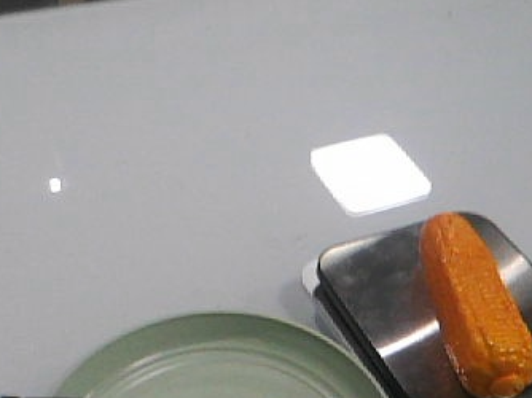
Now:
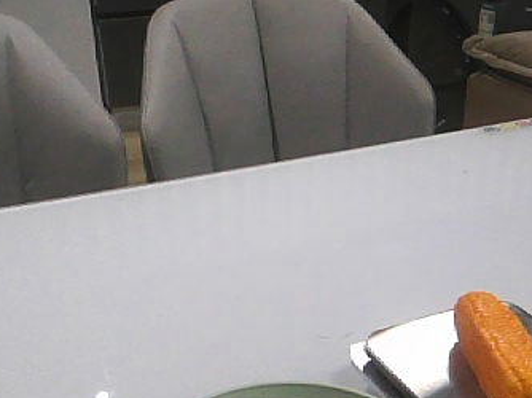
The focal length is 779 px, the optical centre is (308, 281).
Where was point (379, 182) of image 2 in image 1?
[352, 21]
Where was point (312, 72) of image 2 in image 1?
out of view
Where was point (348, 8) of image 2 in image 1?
out of view
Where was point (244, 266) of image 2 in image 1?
[190, 134]
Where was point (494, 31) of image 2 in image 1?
out of view
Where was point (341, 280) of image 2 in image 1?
[299, 160]
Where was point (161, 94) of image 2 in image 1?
out of view
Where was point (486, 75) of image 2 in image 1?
out of view
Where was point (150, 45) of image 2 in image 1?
out of view
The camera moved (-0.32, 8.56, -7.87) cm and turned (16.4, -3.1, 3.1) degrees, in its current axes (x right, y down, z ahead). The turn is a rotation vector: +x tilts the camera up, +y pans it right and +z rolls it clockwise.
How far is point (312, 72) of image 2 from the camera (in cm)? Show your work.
In image 1: out of view, so can't triangulate
Estimated depth ≈ 127.2 cm
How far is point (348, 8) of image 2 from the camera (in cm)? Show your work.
In image 1: out of view, so can't triangulate
Estimated depth ≈ 127.1 cm
